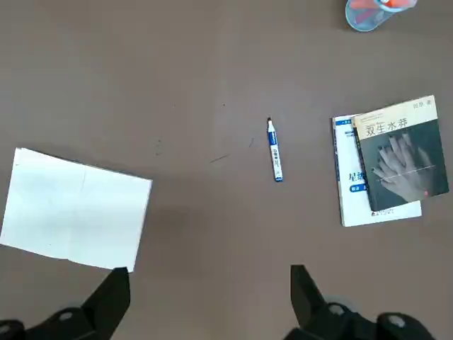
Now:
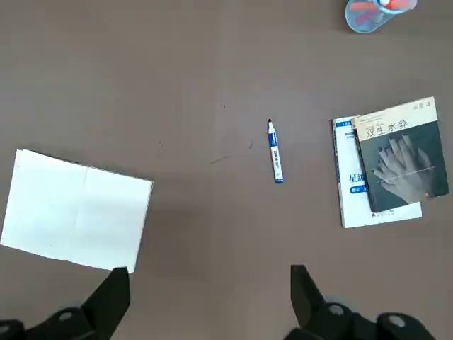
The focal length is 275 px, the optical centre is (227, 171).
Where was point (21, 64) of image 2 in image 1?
[20, 63]
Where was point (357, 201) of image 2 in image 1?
[357, 200]
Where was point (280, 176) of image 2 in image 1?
[280, 175]
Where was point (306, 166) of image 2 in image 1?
[306, 164]
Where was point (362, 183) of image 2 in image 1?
[362, 181]
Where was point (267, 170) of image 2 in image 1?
[267, 169]
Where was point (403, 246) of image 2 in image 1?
[402, 245]
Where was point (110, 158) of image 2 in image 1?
[110, 157]
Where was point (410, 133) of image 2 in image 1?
[410, 132]
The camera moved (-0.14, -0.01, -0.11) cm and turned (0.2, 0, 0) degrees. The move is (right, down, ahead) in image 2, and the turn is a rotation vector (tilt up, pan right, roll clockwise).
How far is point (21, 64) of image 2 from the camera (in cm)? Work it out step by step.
Same point in image 1: (20, 63)
Lens distortion: small
With the camera's turn undone = (20, 63) rotated by (-0.2, 0, 0) degrees = (20, 64)
Parallax in x = 20 − 21 = -1 px, too small to triangulate
Depth ≈ 55.9 cm
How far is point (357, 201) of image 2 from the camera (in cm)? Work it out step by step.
Same point in image 1: (357, 200)
Lens distortion: small
With the camera's turn undone = (357, 200) rotated by (-0.2, 0, 0) degrees = (357, 201)
Parallax in x = 357 − 357 = 0 px, too small to triangulate
Depth ≈ 59.5 cm
